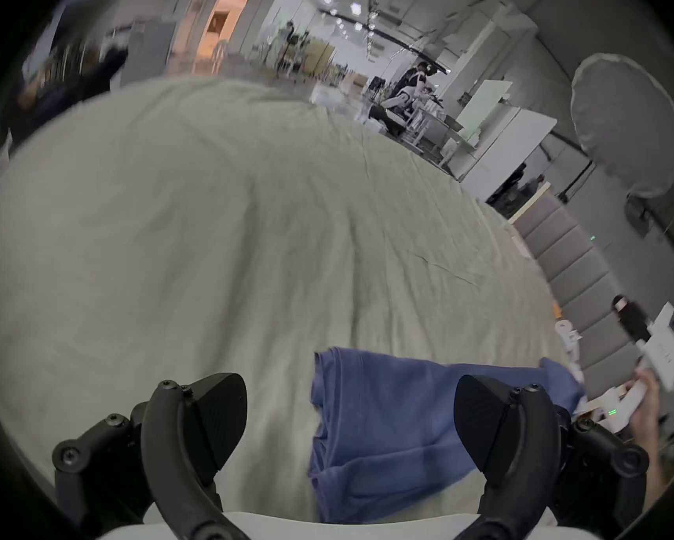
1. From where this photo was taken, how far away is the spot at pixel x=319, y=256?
About 0.236 m.
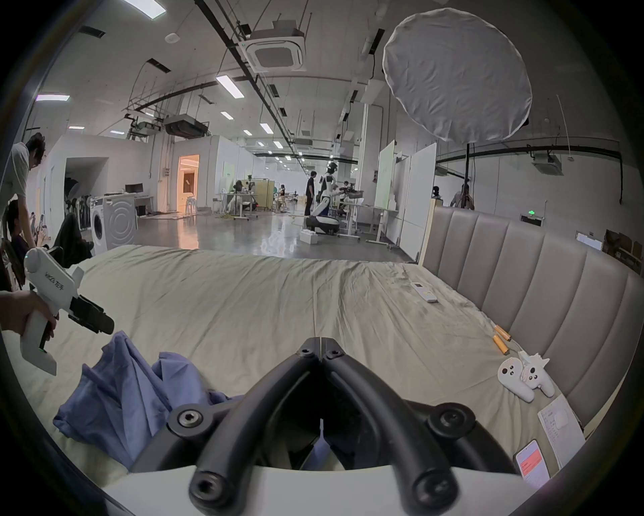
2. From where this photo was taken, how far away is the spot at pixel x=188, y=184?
About 5.728 m.
